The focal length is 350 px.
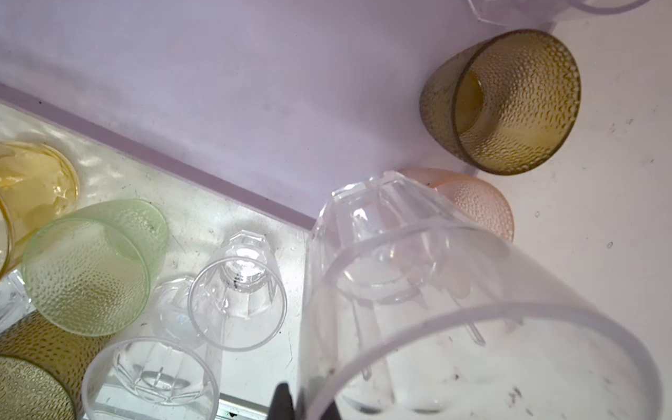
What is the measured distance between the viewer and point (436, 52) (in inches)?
10.60

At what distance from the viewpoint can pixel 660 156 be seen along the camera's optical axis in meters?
0.33

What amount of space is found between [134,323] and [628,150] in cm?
39.9

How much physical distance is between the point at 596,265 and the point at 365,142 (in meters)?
0.24

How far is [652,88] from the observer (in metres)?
0.31

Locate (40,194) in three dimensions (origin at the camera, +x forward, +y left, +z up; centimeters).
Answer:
(20.2, 18.4, 0.9)

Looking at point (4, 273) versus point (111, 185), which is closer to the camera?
point (4, 273)

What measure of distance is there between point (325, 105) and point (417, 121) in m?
0.07

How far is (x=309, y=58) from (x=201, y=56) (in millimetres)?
78

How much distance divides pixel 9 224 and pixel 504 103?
1.027 feet

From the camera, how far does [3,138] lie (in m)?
0.24

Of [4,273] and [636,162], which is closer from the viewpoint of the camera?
[4,273]

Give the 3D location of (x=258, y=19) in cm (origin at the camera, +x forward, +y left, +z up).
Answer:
(24.3, 5.6, 12.6)

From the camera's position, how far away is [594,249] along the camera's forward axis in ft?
1.12

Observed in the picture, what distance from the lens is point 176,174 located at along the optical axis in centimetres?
25.0

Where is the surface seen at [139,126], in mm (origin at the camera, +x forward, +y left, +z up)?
(249, 147, 58)

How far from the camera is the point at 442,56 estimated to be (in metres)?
0.27

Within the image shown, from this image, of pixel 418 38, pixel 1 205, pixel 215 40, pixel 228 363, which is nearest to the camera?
pixel 1 205

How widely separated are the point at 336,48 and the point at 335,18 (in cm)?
1.9

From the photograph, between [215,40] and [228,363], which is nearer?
[215,40]

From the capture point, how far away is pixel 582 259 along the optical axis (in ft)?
1.13

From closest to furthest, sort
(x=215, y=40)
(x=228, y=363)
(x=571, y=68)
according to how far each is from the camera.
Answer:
(x=571, y=68)
(x=215, y=40)
(x=228, y=363)

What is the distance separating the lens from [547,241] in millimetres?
332
